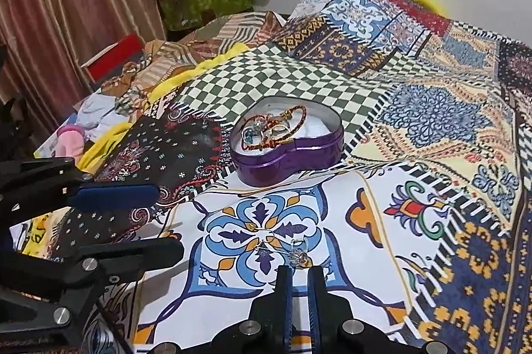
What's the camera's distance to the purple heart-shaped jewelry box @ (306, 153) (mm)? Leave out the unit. 224
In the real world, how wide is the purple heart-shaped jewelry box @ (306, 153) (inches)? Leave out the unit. 4
